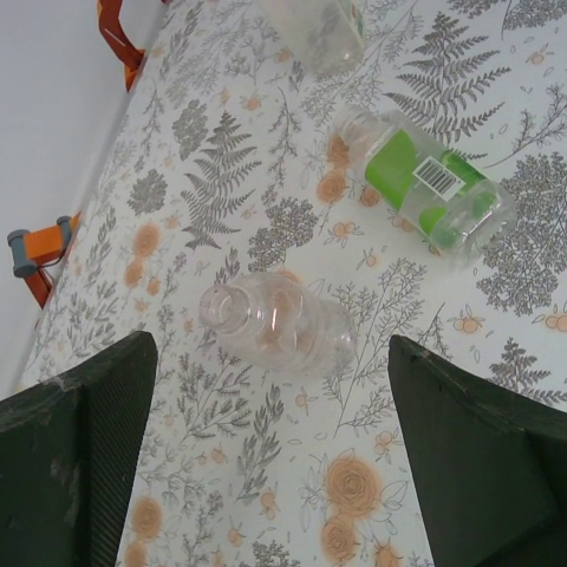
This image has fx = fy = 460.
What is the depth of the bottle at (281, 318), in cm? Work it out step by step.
Real size ≈ 6.0 cm
Edges: (257, 366), (298, 286)
Size in the image = √((298 − 257)² + (366 − 286)²) = 90 px
Depth = focal length × real size ÷ size in the image = 460 × 6.0 ÷ 90 = 30.7 cm
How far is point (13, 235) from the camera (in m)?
0.587
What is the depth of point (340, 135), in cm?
40.8
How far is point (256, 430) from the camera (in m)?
0.413
